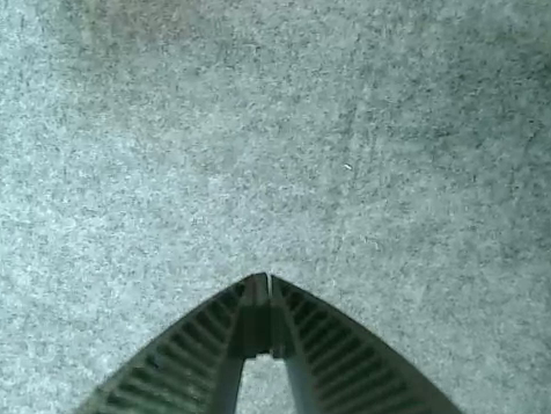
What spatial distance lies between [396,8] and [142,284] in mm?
187

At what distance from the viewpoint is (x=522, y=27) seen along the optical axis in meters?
0.228

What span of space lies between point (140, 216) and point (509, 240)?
0.603 ft

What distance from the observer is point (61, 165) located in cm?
28.0

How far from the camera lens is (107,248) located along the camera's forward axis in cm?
28.1

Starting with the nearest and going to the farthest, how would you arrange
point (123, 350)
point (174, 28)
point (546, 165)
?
point (546, 165) → point (174, 28) → point (123, 350)

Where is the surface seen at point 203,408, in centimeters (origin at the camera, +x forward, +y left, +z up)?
(8.8, 1.2, -3.3)

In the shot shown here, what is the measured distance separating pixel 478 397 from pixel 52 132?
0.253 meters

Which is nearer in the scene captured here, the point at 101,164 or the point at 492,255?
the point at 492,255

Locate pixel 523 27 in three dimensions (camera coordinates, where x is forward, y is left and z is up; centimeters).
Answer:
(22.8, -11.1, 8.0)

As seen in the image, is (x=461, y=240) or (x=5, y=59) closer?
(x=461, y=240)

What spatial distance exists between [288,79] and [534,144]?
0.388 feet

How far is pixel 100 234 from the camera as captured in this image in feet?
0.922

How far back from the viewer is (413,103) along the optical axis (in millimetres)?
242

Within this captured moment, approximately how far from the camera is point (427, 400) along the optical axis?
87mm

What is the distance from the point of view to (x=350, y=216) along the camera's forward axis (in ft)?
0.836

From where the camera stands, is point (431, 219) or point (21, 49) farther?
point (21, 49)

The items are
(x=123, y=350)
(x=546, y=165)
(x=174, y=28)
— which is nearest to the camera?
(x=546, y=165)

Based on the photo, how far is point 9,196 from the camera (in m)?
0.288

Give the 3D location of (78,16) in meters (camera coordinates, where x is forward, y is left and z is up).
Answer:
(0.267, 0.099, 0.095)

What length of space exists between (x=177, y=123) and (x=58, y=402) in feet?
0.557

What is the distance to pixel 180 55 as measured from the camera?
0.854ft

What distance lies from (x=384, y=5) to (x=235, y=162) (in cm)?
10.3
